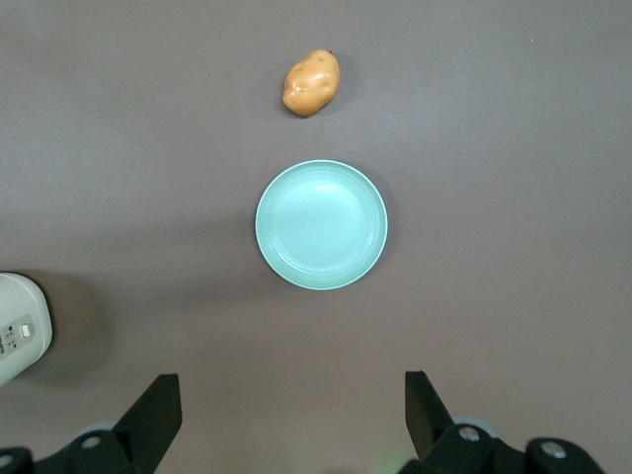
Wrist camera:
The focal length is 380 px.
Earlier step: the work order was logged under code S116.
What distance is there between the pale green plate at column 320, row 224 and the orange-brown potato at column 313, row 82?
Looks like 20.3 centimeters.
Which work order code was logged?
The logged work order code was S116.
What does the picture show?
A gray surface holds a potato, a light turquoise plate and part of a white device at the left edge, with black gripper fingers at the bottom.
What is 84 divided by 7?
84 divided by 7 is 12.
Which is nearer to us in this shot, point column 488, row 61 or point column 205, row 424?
Point column 488, row 61 is closer.
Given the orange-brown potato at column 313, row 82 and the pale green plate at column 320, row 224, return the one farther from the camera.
The pale green plate, I'd say.
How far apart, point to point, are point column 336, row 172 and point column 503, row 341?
About 39.1 centimeters apart.
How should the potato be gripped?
Close the fingers gently across its narrower sides so it doesn't roll or slip.
